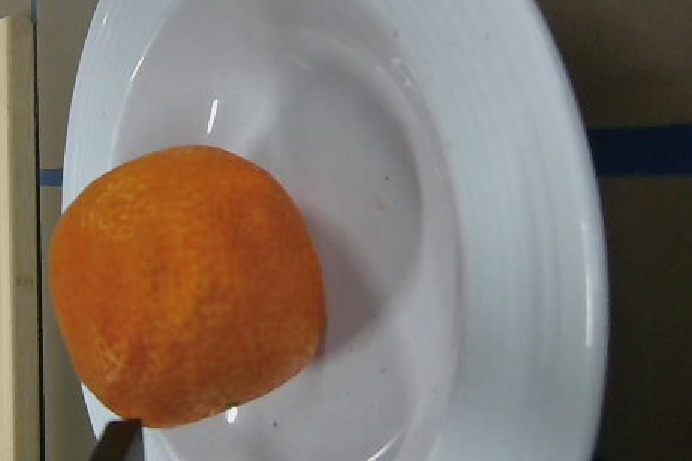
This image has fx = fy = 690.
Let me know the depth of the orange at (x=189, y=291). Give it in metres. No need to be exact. Around 0.16m.
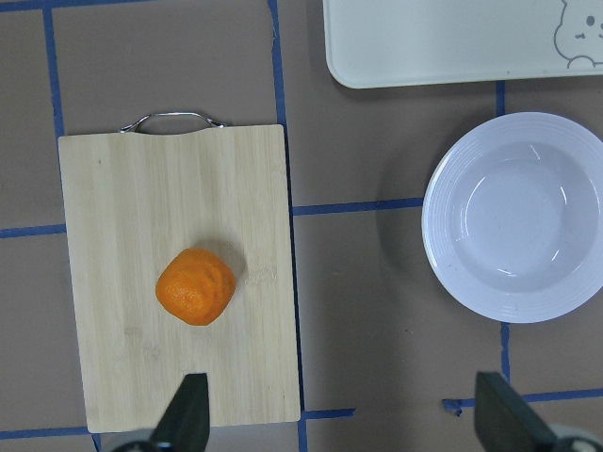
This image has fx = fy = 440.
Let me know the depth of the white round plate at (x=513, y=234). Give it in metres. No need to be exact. Around 0.49m.
